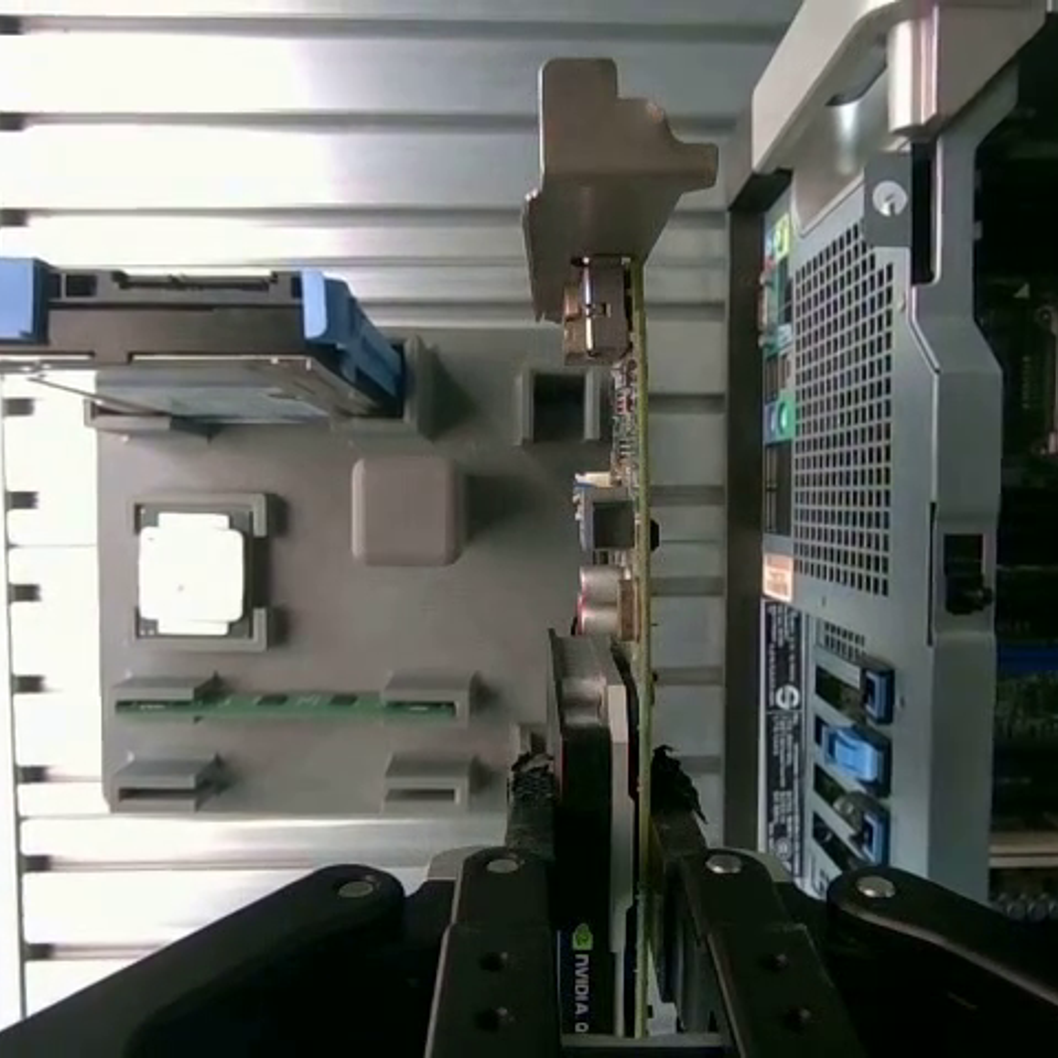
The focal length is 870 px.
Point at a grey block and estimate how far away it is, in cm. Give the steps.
Position in the image: (411, 519)
Endpoints: (353, 510), (463, 510)
Apparent size = 463 − 353 = 110 px
Actual size ≈ 2.9 cm
Distance = focal length × actual size ÷ apparent size = 870 × 2.9 ÷ 110 = 22.9 cm
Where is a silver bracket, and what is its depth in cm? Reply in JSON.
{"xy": [616, 170], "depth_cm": 12.1}
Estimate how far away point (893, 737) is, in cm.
23.3
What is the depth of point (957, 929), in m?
0.09
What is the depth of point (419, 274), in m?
0.37
